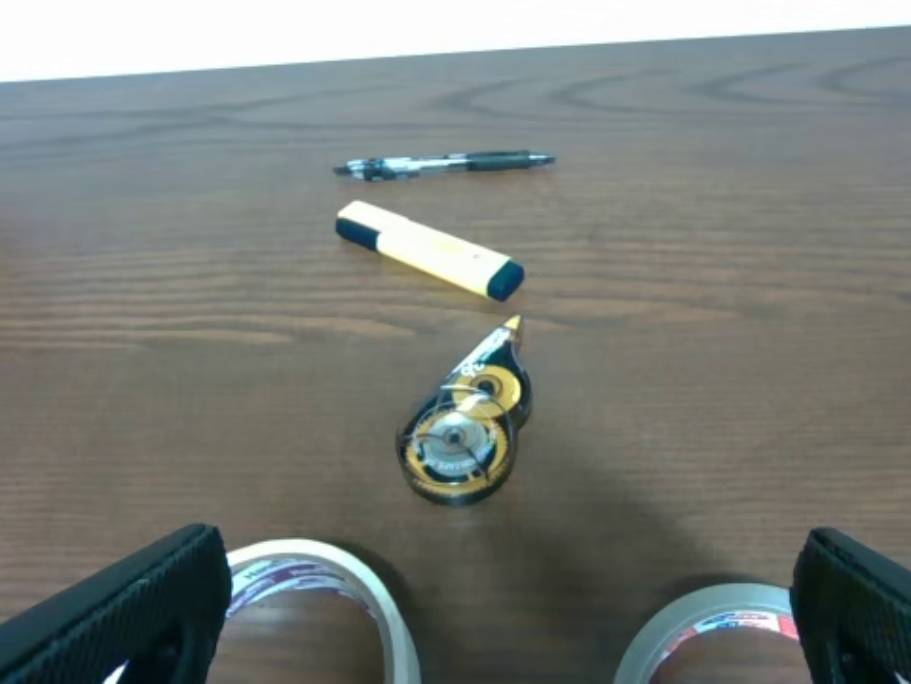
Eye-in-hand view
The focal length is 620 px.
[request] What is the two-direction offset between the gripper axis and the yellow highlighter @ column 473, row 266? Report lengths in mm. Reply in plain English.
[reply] In the gripper's own frame, pointing the fingers straight at the yellow highlighter @ column 473, row 266 calls for a shift of 17 millimeters to the left and 33 millimeters down.
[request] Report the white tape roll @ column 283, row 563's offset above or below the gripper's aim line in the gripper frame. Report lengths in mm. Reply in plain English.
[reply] Looking through the wrist camera, the vertical separation between the gripper's forward line and the white tape roll @ column 283, row 563 is 87 millimeters down.
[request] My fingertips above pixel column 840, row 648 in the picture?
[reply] Yes.
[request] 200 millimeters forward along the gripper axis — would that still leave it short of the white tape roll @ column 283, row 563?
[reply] No
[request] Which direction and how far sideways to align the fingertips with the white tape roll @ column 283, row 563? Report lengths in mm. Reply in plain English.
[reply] The lateral shift required before the jaws line up with the white tape roll @ column 283, row 563 is 75 millimeters to the left.
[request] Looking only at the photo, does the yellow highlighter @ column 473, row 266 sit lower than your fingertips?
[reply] No.
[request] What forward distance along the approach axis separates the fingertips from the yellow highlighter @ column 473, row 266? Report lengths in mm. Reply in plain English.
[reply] Counting only the direction the gripper points, the yellow highlighter @ column 473, row 266 is ahead of the jaw tips by 231 millimeters.
